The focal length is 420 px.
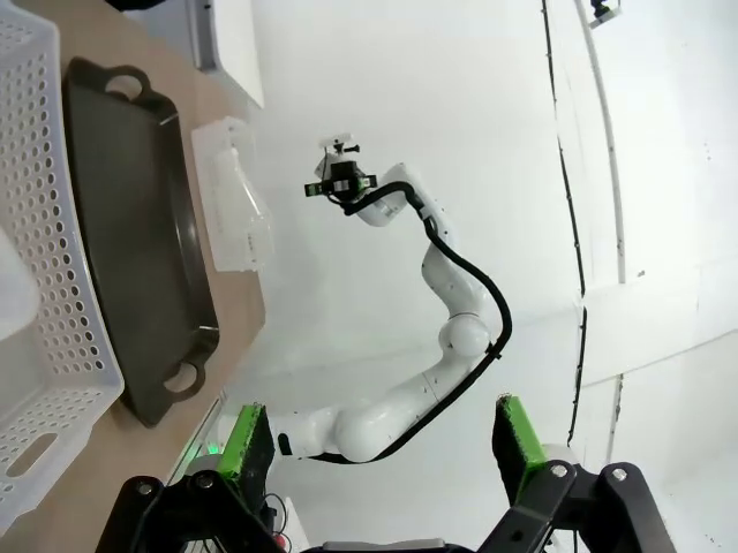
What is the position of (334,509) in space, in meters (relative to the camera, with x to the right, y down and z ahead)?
(-0.172, 1.157, 1.908)

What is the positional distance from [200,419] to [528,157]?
1409 millimetres

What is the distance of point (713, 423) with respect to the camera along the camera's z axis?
5.711 ft

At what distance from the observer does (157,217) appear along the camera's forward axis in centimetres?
51.5

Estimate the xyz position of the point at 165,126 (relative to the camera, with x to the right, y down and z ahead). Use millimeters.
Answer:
(-302, -232, 541)

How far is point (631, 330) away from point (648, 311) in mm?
119

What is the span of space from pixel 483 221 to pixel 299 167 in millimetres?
728

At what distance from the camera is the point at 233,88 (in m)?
1.07

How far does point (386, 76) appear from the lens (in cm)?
141.4

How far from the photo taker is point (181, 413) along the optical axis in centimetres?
49.1

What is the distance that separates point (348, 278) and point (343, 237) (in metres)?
0.16

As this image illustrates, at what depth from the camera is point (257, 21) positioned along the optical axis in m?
1.38

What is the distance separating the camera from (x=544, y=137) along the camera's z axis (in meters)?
1.43

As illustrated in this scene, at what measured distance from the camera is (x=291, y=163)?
1.52 m

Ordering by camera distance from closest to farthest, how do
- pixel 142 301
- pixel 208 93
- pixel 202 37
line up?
pixel 142 301 → pixel 208 93 → pixel 202 37

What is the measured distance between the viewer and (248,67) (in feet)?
3.93

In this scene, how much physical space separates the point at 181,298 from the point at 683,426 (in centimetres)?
245.5

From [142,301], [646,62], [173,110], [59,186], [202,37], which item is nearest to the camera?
[59,186]

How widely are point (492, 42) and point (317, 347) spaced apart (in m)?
1.42

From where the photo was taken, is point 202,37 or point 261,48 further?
point 261,48

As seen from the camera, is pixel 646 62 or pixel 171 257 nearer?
pixel 171 257

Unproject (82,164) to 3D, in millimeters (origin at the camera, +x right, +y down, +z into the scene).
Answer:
(-290, -120, 343)

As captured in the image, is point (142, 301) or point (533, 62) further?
point (533, 62)
